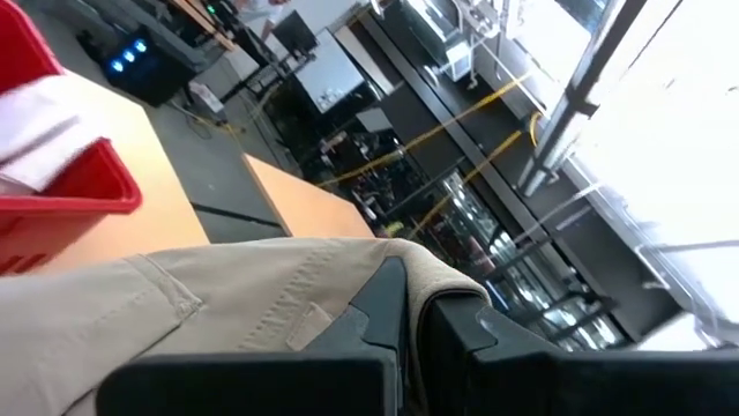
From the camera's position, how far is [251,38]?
323.7cm

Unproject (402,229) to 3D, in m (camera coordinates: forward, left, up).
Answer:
(4.398, -0.346, -0.206)

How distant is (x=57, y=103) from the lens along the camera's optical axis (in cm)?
57.1

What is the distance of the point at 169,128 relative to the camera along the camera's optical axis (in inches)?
117.29

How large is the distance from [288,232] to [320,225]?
0.414 metres

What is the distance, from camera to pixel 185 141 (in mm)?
3074

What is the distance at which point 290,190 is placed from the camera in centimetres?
202.7

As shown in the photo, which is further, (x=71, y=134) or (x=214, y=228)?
(x=214, y=228)

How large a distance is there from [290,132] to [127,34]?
2537 mm

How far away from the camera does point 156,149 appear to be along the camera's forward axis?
111.7 centimetres

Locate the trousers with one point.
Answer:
(266, 287)

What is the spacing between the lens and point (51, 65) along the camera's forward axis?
0.604 metres

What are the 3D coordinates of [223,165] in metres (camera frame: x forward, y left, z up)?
(3.441, 1.379, 0.424)

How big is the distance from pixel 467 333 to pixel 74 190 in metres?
0.701

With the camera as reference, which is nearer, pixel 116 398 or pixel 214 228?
pixel 116 398

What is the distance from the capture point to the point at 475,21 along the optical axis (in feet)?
10.024

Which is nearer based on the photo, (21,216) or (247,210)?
(21,216)

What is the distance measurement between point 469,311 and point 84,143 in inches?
27.44
